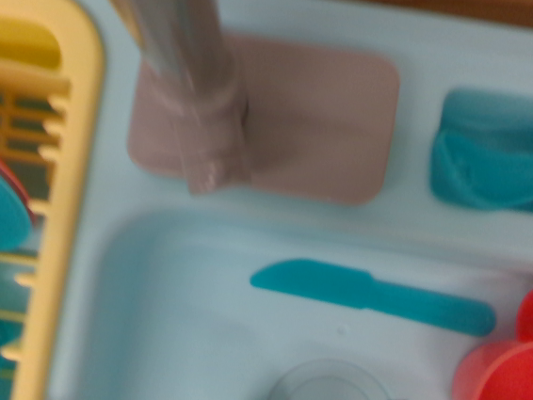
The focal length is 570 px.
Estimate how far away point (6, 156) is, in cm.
23.7
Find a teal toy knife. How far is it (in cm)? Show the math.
Pixel: (322, 281)
Opposite edges: (263, 268), (495, 320)
Size in the image = √((495 - 263)² + (320 - 268)²) = 238 px
Real size ≈ 10.3 cm
Distance = focal length × real size / size in the image = 570 × 10.3 / 238 = 24.7 cm
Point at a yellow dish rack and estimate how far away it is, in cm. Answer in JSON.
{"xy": [36, 86], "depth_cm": 21.4}
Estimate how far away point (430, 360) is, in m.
0.256
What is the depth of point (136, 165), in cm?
19.6
